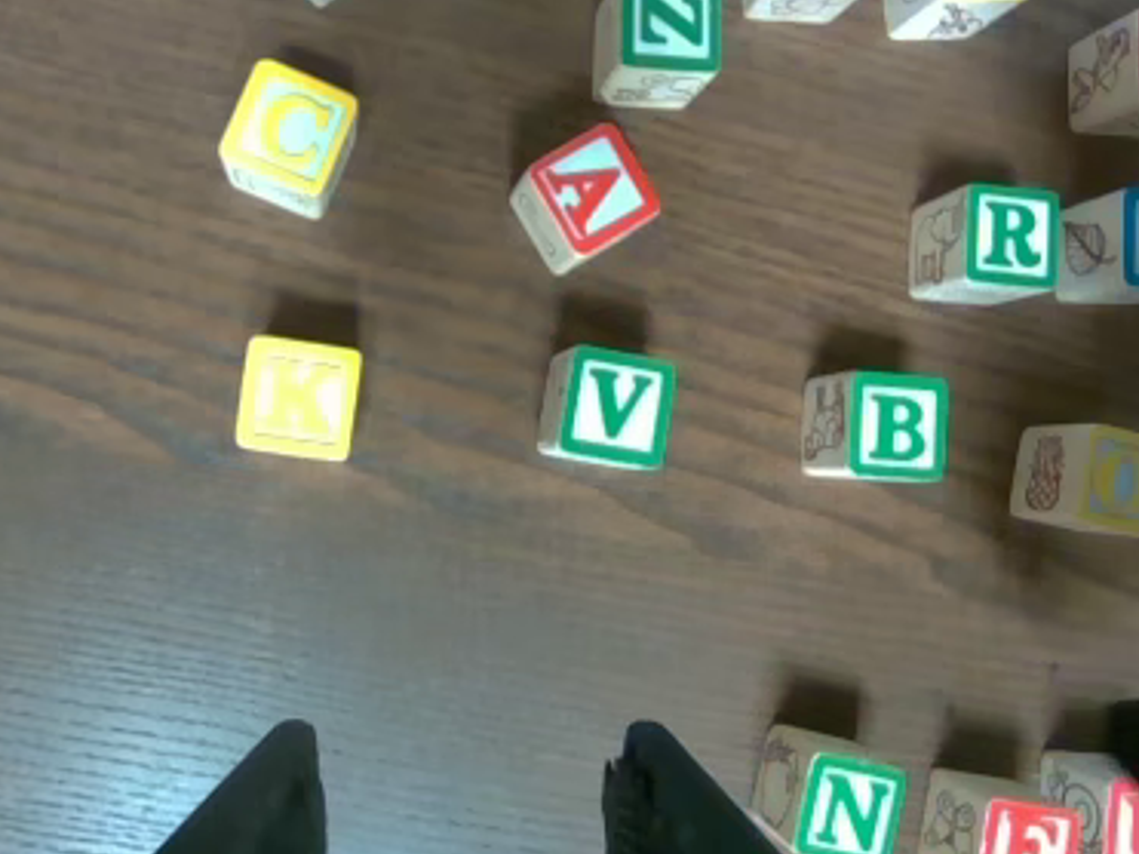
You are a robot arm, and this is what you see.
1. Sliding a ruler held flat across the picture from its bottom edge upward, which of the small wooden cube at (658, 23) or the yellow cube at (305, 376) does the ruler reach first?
The yellow cube
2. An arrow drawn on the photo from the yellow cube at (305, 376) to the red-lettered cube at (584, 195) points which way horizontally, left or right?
Right
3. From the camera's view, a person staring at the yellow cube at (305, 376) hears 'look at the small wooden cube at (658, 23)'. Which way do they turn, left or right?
Right
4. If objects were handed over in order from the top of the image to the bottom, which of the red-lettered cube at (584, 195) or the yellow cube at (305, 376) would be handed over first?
The red-lettered cube
